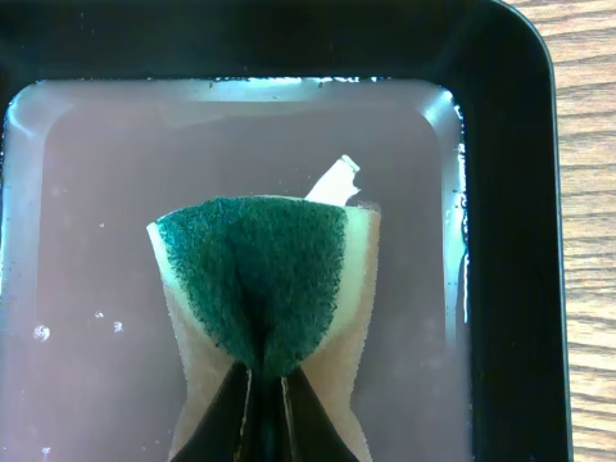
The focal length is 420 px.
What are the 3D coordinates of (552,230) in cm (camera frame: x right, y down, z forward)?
(6.5, 0.0, 11.7)

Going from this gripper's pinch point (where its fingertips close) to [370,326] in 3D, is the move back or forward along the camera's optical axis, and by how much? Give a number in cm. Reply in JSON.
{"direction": "forward", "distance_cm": 5.6}

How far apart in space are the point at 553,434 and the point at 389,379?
0.161 ft

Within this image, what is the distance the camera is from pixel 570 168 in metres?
0.164

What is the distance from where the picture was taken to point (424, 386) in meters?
0.150

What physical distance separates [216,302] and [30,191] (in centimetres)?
9.8

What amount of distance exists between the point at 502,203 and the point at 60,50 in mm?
156

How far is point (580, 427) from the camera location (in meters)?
0.156

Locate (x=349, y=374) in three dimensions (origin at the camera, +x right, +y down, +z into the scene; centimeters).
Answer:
(1.4, 5.0, 14.8)

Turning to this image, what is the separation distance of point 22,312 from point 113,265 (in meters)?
0.037

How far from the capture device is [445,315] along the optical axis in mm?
152

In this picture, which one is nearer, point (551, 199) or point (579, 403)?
point (551, 199)

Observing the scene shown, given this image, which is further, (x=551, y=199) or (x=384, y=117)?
(x=384, y=117)

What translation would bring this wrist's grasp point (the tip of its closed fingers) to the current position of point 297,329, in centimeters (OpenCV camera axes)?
(0.8, -1.2, 0.1)

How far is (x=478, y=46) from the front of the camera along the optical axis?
13.3cm

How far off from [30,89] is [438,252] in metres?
0.162

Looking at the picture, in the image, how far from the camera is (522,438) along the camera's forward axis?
127 mm

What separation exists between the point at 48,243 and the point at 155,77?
0.073m

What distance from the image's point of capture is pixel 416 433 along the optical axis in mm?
148

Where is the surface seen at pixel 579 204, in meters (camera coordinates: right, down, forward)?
(0.099, -0.010, 0.163)

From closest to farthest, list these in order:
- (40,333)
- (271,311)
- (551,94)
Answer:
1. (271,311)
2. (551,94)
3. (40,333)

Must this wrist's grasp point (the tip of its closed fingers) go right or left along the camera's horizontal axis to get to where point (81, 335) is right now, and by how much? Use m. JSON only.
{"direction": "left", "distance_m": 0.071}

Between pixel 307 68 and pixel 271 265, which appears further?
pixel 307 68

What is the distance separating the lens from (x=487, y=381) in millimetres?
144

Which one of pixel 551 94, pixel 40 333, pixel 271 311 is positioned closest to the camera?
pixel 271 311

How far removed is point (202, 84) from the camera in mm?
151

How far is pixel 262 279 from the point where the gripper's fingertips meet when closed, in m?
0.023
